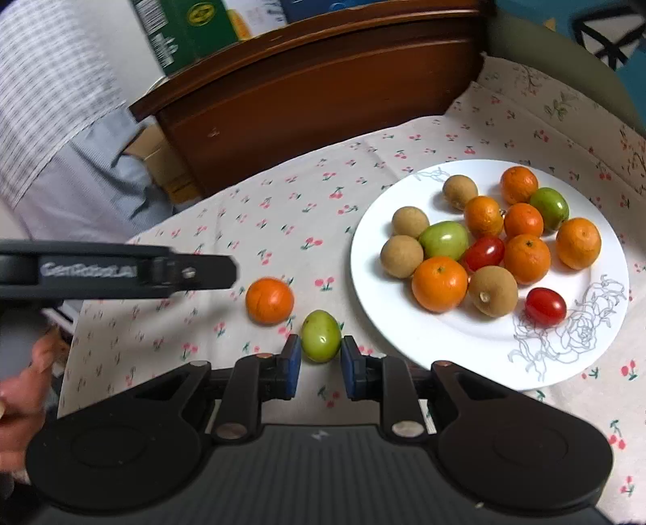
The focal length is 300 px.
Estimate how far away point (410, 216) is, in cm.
19.4
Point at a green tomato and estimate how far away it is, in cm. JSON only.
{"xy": [548, 201], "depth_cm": 16.2}
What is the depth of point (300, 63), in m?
0.297
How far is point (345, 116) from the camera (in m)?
0.354
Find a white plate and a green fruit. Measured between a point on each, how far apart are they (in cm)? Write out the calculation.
White plate: at (508, 350), depth ≈ 13.3 cm
Green fruit: at (319, 332), depth ≈ 14.7 cm
Difference in the image plane ≈ 10.0 cm
Depth difference = 14.7 − 13.3 = 1.4 cm
Total distance = √(difference in the image plane² + depth difference²) = √(10.0² + 1.4²) = 10.1 cm
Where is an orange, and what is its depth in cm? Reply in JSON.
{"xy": [440, 281], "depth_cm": 15.5}
